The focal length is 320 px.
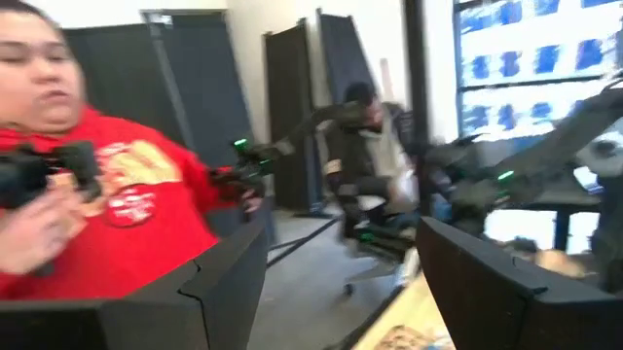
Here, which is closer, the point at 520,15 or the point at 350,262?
the point at 350,262

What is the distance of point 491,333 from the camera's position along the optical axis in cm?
6.9

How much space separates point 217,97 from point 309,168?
3.986ft

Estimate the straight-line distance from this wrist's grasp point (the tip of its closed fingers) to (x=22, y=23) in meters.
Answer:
0.586

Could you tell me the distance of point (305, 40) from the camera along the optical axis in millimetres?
2812

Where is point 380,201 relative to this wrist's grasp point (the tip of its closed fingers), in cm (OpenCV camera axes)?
(28.3, 11.0, 138.4)

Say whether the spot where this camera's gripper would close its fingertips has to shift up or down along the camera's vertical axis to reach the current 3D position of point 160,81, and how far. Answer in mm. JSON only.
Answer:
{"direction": "up", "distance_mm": 528}

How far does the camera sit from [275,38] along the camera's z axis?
295.6 centimetres

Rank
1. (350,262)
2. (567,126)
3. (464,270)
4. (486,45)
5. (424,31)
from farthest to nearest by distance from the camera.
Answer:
(486,45)
(350,262)
(424,31)
(567,126)
(464,270)

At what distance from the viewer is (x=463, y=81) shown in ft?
11.357

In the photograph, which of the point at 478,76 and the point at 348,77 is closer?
the point at 348,77

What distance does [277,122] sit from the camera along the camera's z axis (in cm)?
310.1

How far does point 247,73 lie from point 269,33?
504 millimetres

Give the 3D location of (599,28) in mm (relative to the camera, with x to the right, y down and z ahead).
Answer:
(2435, -1267, 2703)

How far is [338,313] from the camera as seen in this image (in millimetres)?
1838

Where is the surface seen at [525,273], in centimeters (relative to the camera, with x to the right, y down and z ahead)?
(4.4, 2.1, 6.6)

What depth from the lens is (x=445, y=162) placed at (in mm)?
489

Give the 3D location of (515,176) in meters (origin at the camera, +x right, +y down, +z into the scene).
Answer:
(0.302, 0.003, 0.478)

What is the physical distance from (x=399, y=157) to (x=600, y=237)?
113.4 cm

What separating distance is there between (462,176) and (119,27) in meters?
1.762

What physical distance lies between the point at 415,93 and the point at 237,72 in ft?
5.880

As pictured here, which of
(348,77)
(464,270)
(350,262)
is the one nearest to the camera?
(464,270)

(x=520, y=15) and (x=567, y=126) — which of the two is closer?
(x=567, y=126)

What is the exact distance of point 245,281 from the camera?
0.081 meters

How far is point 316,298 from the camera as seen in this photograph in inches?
78.14

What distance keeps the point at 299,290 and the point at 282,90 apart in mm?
1830

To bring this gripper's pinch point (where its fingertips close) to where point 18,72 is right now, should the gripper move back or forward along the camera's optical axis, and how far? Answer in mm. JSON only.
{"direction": "forward", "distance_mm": 332}
